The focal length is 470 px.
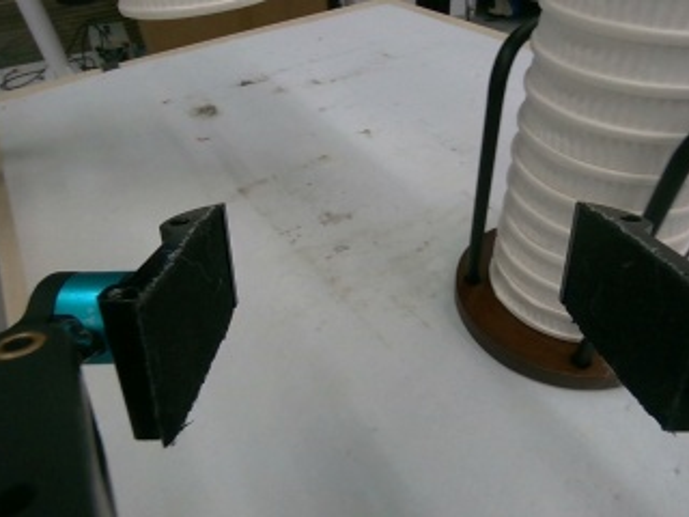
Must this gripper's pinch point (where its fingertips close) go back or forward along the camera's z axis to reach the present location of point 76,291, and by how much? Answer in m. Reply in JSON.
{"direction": "back", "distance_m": 0.030}

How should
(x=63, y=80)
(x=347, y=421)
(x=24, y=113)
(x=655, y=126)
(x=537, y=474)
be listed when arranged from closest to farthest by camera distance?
(x=655, y=126) → (x=537, y=474) → (x=347, y=421) → (x=24, y=113) → (x=63, y=80)

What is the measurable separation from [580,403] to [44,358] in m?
0.200

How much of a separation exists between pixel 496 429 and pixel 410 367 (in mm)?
46

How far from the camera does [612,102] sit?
139 millimetres

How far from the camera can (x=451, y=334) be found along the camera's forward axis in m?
0.228

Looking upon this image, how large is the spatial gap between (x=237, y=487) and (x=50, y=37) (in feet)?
7.530

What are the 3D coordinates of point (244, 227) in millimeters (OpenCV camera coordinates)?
(-64, -20, 303)

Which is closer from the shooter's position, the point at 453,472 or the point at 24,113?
the point at 453,472

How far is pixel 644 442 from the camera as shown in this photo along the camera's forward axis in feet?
0.598

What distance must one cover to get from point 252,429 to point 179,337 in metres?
0.133

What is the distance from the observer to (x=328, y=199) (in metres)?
0.319

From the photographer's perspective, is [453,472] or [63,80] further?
[63,80]

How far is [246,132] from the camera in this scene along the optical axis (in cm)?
40.0

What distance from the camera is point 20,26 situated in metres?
2.206

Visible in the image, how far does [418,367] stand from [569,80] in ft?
0.438

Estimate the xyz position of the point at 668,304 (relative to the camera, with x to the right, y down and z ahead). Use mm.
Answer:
(53, 8, 74)

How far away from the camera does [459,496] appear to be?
17.3 cm

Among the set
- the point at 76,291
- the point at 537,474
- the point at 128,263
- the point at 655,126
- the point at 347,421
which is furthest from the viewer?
the point at 128,263

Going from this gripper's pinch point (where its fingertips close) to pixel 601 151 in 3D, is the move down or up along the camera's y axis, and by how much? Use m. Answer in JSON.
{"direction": "up", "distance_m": 0.041}

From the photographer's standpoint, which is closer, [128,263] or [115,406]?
[115,406]

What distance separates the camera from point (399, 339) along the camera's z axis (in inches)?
9.02

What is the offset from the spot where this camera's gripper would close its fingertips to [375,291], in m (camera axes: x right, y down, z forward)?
(0.004, 0.012, 0.141)

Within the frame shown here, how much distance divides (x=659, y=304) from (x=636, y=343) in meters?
0.010

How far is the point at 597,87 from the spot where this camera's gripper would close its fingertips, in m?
0.092

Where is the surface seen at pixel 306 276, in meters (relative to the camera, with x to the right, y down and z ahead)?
(-0.021, 0.010, 0.266)

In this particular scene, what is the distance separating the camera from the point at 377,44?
54.2 centimetres
